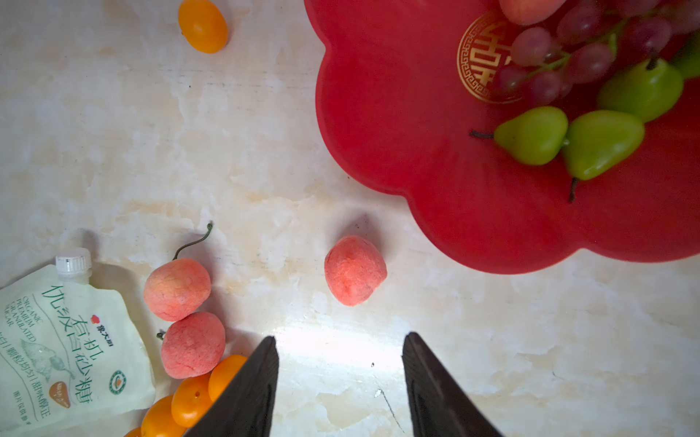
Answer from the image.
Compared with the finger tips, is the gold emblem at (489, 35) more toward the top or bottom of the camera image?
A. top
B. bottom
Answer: A
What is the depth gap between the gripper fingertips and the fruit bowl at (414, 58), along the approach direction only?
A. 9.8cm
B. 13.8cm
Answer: B
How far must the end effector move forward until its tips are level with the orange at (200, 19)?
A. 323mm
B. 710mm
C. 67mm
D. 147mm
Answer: D
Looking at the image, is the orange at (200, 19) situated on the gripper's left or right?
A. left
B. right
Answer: A
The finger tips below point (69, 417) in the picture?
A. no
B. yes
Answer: A
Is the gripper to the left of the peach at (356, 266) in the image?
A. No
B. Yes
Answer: B
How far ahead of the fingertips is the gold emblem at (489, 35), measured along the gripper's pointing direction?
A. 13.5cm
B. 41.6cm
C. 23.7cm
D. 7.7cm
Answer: A
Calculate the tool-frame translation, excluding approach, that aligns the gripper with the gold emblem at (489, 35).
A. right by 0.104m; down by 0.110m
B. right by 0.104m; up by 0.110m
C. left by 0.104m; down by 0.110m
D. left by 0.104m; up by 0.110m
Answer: B
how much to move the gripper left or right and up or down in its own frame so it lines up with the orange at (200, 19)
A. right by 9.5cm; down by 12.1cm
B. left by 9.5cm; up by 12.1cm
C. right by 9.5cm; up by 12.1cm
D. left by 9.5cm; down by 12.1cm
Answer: B
